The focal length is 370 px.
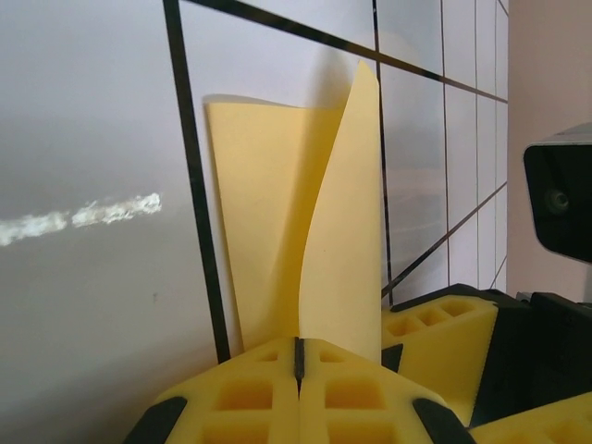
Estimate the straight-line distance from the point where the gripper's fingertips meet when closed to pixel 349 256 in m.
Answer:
0.034

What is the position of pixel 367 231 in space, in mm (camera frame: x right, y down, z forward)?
(24, 2, 117)

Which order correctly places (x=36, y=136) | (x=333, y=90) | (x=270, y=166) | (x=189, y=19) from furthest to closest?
(x=333, y=90) > (x=270, y=166) > (x=189, y=19) > (x=36, y=136)

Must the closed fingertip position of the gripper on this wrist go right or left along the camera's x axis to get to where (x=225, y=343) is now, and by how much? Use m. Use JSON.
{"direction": "left", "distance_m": 0.018}

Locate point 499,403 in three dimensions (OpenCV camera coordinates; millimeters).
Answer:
(82, 72, 145)

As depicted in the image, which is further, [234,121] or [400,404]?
[234,121]

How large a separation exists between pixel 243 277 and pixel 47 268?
44mm

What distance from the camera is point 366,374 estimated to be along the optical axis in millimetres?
71

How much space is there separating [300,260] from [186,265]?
3.8 cm

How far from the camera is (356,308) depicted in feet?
0.367

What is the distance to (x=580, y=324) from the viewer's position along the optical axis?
0.124 meters

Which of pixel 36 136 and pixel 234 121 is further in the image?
pixel 234 121

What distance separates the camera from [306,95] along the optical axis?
0.111m

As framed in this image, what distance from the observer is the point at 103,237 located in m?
0.064

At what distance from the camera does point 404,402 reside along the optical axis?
0.061m

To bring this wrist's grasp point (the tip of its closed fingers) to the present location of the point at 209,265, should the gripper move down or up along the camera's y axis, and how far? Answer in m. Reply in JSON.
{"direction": "up", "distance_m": 0.025}

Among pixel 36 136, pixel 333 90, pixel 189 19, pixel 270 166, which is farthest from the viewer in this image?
pixel 333 90

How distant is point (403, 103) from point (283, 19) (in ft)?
0.302

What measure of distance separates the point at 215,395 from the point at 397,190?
0.430ft

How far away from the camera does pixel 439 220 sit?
0.230 meters

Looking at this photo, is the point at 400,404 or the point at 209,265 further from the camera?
the point at 209,265

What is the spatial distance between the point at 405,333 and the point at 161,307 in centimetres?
9.5

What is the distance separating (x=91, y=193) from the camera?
0.062 m

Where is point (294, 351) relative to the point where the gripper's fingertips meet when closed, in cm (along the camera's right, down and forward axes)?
(-0.1, -0.6, -1.2)

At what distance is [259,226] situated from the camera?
9.6 cm

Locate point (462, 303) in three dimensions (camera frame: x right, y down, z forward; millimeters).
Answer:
(66, 31, 143)
